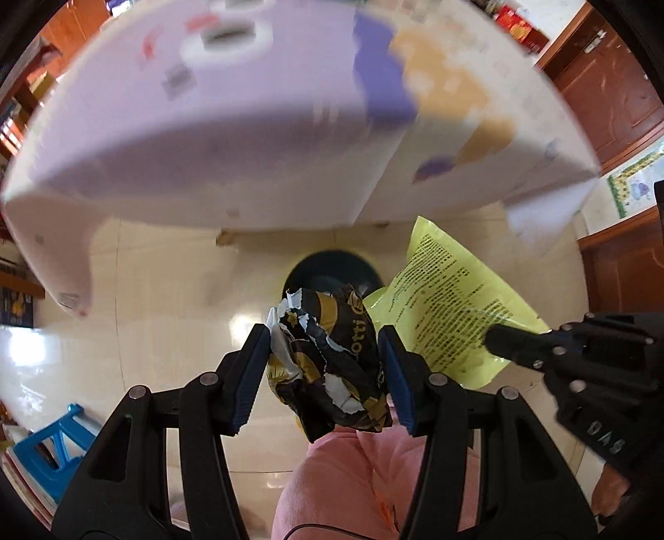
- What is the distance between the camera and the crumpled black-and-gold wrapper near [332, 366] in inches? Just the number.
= 4.1
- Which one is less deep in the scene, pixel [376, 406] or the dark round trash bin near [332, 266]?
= pixel [376, 406]
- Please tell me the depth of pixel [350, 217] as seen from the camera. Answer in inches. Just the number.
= 9.7
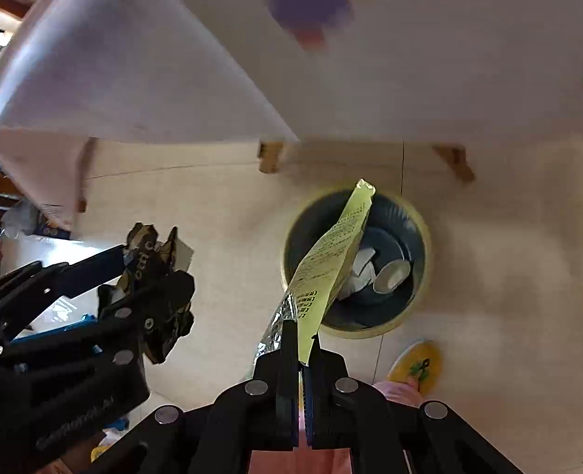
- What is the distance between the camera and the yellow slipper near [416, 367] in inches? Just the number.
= 22.7
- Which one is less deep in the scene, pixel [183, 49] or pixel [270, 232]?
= pixel [183, 49]
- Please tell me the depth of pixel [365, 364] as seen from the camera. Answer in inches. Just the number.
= 25.4
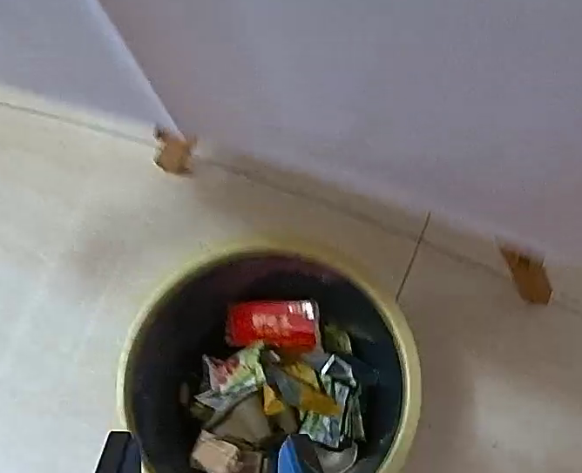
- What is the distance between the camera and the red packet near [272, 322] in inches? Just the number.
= 20.0
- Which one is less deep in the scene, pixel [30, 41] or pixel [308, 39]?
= pixel [308, 39]
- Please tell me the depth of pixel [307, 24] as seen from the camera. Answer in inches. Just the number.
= 3.7
